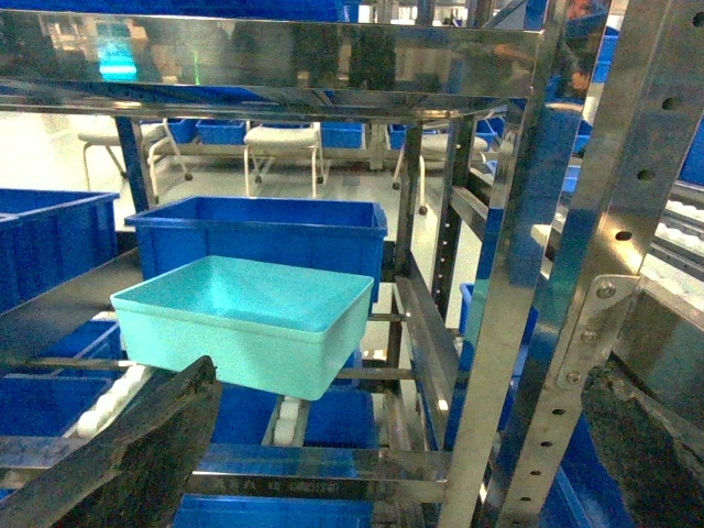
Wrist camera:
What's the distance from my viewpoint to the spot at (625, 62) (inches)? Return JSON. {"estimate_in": 12}
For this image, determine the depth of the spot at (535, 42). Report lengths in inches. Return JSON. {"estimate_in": 10}
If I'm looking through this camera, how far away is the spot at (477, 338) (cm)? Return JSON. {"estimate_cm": 38}
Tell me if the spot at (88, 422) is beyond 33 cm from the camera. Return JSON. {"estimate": true}
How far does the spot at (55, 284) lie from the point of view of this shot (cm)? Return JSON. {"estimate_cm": 93}
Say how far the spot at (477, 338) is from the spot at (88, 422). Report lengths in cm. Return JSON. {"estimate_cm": 46}
